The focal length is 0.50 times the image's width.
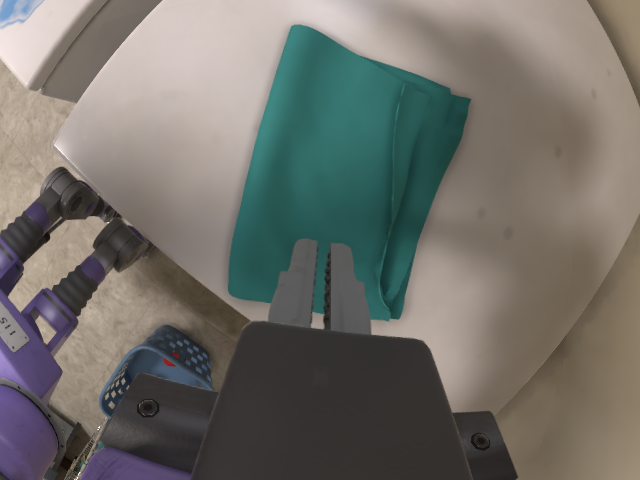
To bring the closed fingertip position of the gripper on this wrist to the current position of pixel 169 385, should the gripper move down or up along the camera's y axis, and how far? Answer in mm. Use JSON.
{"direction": "down", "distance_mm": 22}

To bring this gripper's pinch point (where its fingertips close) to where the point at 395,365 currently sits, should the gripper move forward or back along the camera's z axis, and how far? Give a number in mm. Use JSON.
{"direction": "back", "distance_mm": 125}

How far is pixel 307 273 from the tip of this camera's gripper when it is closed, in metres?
0.038

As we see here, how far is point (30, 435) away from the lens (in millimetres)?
245

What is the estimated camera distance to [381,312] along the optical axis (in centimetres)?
26.3

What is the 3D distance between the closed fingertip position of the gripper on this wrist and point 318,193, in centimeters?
8.4

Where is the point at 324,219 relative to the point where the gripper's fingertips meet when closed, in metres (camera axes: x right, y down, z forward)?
(0.002, -0.024, 0.076)

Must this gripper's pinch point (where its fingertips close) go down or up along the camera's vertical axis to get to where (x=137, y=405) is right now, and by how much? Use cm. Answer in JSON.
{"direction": "down", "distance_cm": 2.4}

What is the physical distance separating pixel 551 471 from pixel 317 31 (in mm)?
562

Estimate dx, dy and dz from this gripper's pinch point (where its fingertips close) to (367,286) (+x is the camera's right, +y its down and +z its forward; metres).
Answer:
(0.039, 0.031, 0.097)

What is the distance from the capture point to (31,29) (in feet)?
0.535

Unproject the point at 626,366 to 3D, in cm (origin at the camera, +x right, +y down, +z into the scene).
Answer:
(42.5, 17.6, 27.5)

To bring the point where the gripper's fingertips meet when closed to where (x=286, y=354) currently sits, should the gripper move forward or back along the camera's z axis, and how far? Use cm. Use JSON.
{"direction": "back", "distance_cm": 12.6}

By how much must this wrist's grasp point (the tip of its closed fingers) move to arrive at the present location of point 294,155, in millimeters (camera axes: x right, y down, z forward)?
(-20, -70, 61)

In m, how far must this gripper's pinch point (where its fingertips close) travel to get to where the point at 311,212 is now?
0.080

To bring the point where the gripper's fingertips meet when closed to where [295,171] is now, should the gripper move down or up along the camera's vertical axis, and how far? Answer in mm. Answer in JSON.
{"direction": "up", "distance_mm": 59}

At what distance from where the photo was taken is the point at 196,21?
0.197 metres

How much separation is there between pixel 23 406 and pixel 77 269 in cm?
33.9

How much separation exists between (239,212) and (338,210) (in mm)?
75

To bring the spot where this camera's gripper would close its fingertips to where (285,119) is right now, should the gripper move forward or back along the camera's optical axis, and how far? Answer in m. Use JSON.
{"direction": "forward", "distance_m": 0.046}
